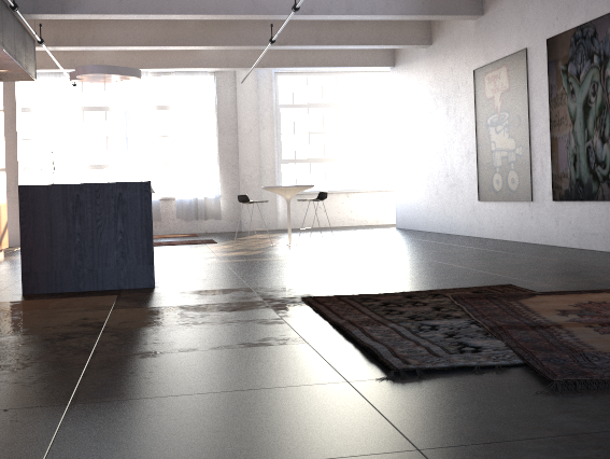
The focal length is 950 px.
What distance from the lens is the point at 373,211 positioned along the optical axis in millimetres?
23232

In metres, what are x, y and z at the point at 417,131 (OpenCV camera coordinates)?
(2.23, -1.92, 18.63)

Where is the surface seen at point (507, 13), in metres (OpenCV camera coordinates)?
(2.93, -3.13, 13.54)

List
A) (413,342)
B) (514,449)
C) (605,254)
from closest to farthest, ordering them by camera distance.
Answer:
(514,449) → (413,342) → (605,254)

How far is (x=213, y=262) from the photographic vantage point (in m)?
11.8

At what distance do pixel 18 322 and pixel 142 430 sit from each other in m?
3.51

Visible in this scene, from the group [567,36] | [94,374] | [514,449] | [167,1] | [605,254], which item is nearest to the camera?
[514,449]

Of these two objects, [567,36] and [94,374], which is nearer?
[94,374]

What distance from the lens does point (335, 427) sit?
3200mm

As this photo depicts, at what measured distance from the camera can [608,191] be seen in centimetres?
1068

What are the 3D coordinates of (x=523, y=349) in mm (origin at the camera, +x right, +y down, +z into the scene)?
(997, 547, 4314)

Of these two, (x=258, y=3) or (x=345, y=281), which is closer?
(x=345, y=281)

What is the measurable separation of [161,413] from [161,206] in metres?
19.0

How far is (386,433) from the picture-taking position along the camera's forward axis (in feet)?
10.1

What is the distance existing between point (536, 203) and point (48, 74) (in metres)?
13.1

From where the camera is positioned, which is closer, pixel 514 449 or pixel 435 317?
pixel 514 449

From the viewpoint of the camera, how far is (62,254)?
8.63 meters

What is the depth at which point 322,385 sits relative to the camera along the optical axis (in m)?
3.91

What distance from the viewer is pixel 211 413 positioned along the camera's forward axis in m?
3.51

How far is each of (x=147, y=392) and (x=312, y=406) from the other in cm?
78

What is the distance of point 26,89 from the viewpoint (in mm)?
21913

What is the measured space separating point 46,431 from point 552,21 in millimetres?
10104

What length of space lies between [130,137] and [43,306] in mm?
15044
